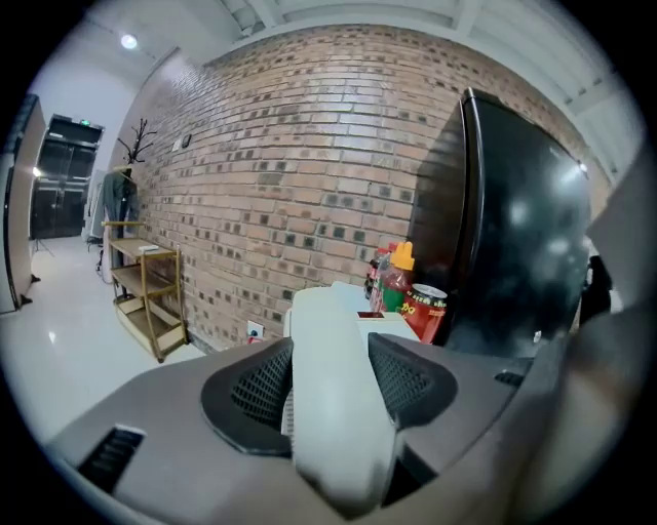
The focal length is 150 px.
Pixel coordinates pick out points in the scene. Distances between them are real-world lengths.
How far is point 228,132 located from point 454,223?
41.76 inches

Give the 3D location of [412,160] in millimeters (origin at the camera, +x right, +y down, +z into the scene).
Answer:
(315, -385, 491)

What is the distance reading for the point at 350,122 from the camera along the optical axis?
50.9 centimetres

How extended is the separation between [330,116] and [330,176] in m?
0.29

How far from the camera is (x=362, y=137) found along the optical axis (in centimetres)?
51.1

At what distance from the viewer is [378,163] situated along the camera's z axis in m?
0.52

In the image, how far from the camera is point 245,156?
60.4 cm

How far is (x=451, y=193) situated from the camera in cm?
22.3

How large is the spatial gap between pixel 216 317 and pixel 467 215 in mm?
1113

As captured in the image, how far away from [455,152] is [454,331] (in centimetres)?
31.0

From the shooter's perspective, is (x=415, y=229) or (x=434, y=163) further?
(x=415, y=229)

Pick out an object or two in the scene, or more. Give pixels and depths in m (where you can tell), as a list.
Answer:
- red can (426, 308): 0.186 m
- telephone handset (335, 410)
- brick wall (298, 174): 0.576 m

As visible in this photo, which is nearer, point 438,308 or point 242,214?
point 438,308

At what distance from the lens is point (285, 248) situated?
0.62 metres

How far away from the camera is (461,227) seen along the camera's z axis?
187mm

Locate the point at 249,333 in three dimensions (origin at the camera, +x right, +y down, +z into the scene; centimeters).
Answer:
(-42.2, 38.9, 72.2)

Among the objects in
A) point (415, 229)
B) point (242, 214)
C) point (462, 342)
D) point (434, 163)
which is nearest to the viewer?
point (462, 342)

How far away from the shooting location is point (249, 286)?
680 millimetres
